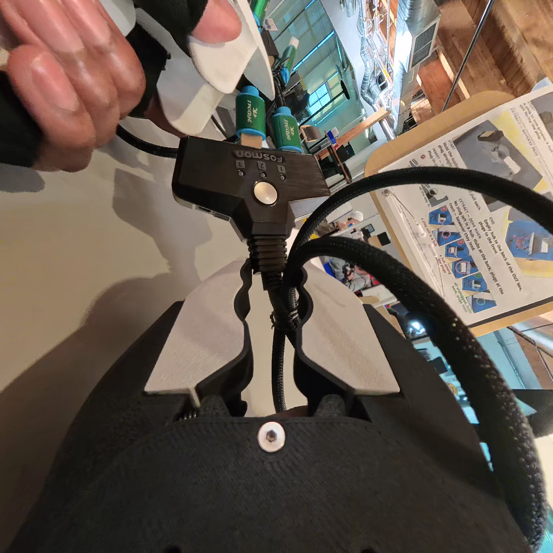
### Pick the nearer of point column 54, row 413 and point column 437, row 204.
point column 54, row 413

### So how far away from us is point column 19, row 505 in this picture?
about 7.4 cm

### Depth check: is point column 303, row 164 in front of point column 295, row 93 from the camera's point of view? (yes/no)
yes

